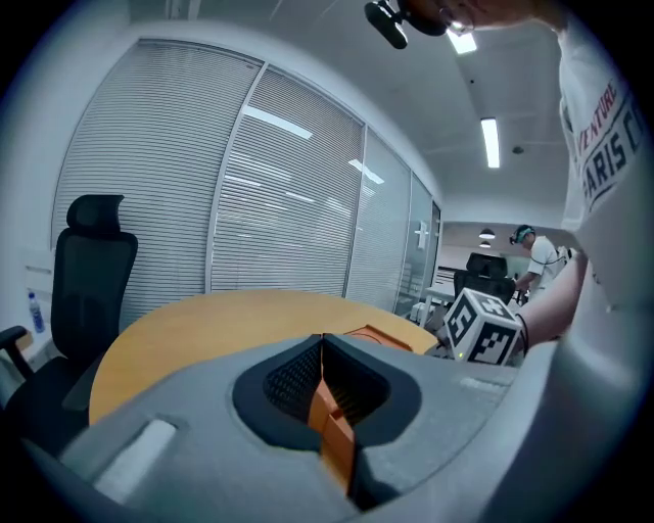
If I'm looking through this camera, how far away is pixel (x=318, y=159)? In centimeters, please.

Estimated at 104.8 centimeters.

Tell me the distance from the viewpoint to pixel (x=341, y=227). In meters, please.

Looks like 1.276 meters.

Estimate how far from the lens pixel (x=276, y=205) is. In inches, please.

Approximately 36.4 inches.

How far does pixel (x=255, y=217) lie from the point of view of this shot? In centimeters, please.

That's 86.1 centimeters.

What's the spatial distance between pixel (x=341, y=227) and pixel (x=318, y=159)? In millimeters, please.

roughly 568 millimeters

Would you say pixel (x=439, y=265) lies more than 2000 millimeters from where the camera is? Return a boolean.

true

